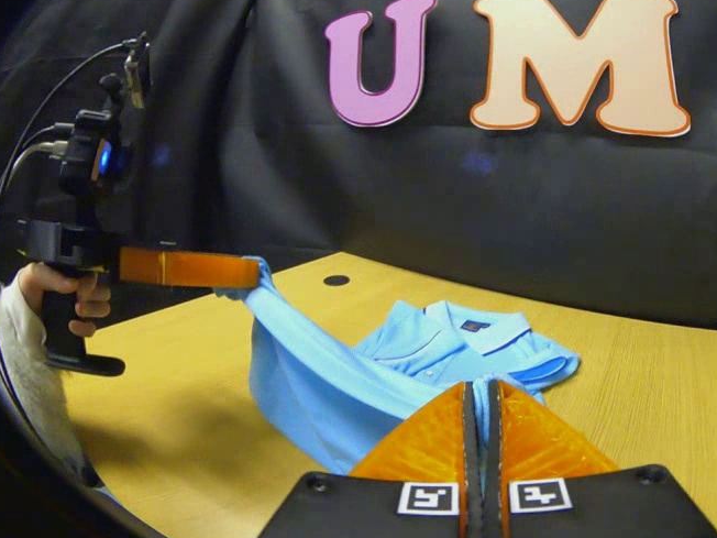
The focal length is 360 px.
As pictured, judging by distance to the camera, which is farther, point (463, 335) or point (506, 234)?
point (506, 234)

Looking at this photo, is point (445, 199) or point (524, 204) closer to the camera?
point (524, 204)

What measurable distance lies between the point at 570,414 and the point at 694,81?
54.9 cm

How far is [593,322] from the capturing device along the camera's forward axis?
1.525ft

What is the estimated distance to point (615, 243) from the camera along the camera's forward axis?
0.436 meters

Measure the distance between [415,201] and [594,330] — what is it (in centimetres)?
42.4

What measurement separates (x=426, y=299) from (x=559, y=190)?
32.0cm

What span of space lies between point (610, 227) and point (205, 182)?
99.1 centimetres

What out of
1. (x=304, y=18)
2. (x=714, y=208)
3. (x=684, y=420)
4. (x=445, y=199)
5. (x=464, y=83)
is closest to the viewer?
(x=684, y=420)

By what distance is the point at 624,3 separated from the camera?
0.273 m

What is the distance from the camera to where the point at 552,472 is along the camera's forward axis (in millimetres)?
69

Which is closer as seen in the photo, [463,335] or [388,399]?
[388,399]

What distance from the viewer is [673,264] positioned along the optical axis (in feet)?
1.233

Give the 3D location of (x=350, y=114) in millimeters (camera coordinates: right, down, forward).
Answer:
(-37, -355, 673)

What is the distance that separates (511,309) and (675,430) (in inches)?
14.41

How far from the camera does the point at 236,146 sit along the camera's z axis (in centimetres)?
91.6

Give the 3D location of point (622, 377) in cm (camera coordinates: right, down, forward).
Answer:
(30.9, 17.0, 32.8)

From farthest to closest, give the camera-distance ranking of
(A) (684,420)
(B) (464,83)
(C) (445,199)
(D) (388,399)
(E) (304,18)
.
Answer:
(E) (304,18), (C) (445,199), (B) (464,83), (A) (684,420), (D) (388,399)

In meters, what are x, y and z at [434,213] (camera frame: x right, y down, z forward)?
(0.144, -0.119, 0.650)

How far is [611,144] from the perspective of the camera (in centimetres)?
38.2

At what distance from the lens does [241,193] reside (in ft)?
3.129

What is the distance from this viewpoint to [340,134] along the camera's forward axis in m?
0.719

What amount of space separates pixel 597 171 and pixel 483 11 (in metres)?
0.388
